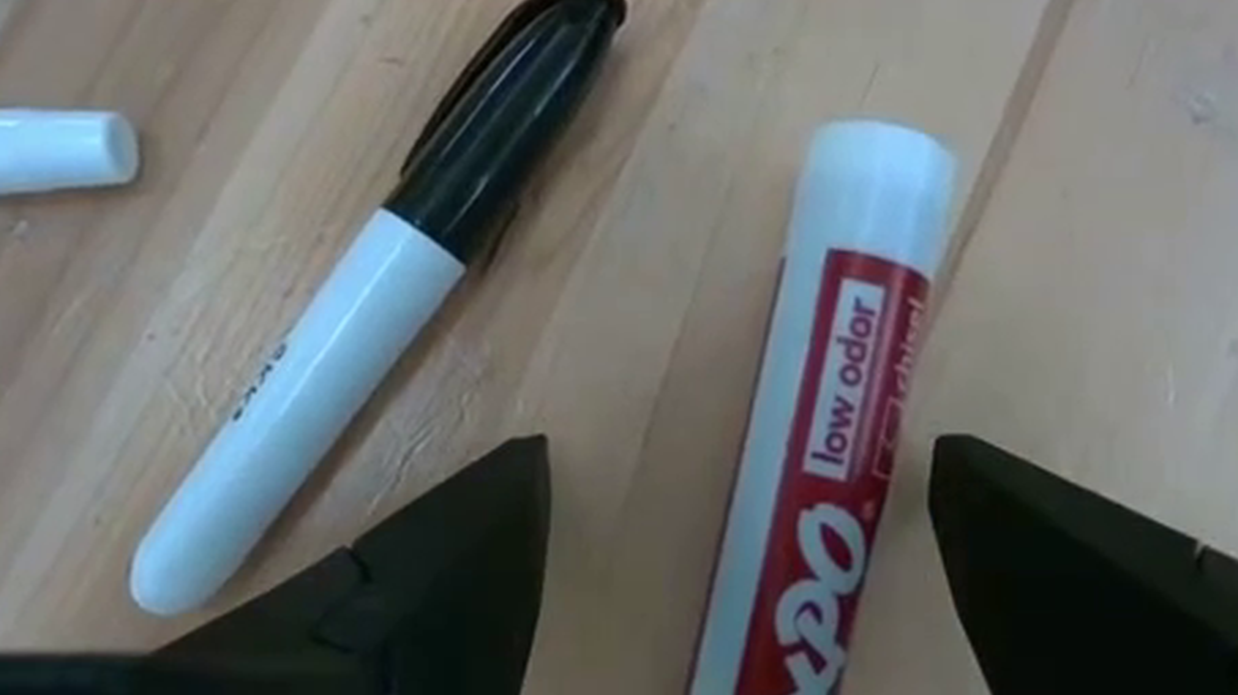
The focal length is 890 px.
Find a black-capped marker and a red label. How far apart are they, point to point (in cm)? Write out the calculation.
Black-capped marker: at (325, 363), depth ≈ 9.4 cm
Red label: at (841, 483), depth ≈ 9.0 cm
Gap in the image plane ≈ 5.6 cm
Depth gap = 9.4 - 9.0 = 0.4 cm
Straight-line distance = √(gap in the image plane² + depth gap²) = √(5.6² + 0.4²) = 5.6 cm
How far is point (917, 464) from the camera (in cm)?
10.8
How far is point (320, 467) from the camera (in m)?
0.10
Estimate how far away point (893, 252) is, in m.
0.09
